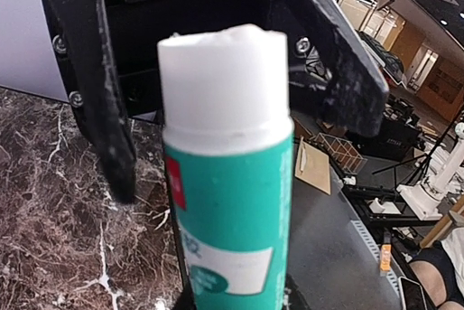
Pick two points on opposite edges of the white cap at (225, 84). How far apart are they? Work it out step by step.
True span ~ 1.5 cm
Opposite edges: (220, 32), (231, 134)
Span in the image = sqrt((231 - 220)**2 + (134 - 32)**2) = 103 px
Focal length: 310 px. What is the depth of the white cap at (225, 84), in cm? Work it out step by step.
Distance = focal length * true span / span in the image = 310 * 1.5 / 103 = 4.5 cm
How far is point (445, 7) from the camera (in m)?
4.176
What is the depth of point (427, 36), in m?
4.312
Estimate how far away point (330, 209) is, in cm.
72.0
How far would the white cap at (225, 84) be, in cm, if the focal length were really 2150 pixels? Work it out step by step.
Distance = focal length * true span / span in the image = 2150 * 1.5 / 103 = 31.3 cm
